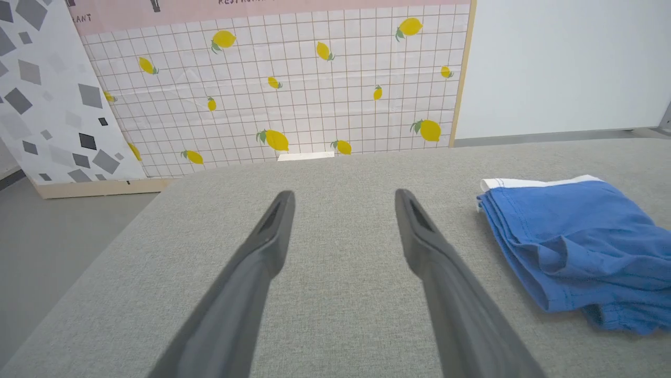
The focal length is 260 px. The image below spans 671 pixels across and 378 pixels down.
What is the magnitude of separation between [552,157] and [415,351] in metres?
0.42

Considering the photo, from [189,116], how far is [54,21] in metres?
0.48

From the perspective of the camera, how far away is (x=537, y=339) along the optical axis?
7.50 inches

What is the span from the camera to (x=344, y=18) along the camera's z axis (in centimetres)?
78.0

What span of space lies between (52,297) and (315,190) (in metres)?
0.91

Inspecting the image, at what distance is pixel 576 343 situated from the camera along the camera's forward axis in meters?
0.19

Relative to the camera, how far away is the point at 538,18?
94.2cm

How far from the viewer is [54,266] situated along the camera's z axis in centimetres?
79.0

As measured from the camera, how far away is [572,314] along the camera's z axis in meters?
0.20

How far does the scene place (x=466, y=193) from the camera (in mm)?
345

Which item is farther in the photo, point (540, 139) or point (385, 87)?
point (540, 139)

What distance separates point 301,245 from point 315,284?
5.3cm

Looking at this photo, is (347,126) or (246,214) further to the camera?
(347,126)

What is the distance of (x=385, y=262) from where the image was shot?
258 mm

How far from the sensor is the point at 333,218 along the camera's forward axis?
320mm

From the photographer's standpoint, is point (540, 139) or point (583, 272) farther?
point (540, 139)

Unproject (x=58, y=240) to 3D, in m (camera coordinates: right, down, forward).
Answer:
(-1.018, 0.231, 0.888)

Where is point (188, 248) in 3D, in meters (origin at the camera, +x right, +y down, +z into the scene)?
(-0.177, 0.084, 0.305)

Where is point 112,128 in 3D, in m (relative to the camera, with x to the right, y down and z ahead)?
(-0.833, -0.187, 0.933)

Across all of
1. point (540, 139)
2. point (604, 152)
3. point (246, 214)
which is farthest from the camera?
point (540, 139)

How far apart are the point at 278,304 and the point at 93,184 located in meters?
1.30

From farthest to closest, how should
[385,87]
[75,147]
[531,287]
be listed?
[75,147] > [385,87] > [531,287]

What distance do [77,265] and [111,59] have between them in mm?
686
